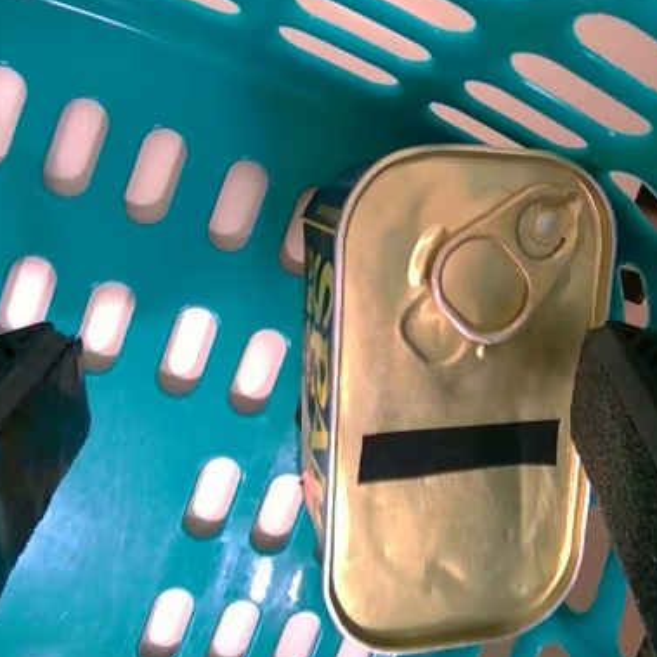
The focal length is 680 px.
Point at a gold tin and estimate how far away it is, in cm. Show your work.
Location: (458, 259)
Opposite edges: (451, 645), (460, 146)
Size in the image = √((460 - 451)² + (645 - 146)²) = 499 px
Real size ≈ 10.0 cm
Distance from the camera = focal length × real size / size in the image = 680 × 10.0 / 499 = 13.6 cm
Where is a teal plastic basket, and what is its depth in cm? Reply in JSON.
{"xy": [32, 2], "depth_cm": 14.3}
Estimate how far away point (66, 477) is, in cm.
16.1
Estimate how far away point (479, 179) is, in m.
0.124
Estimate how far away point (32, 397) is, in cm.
9.7
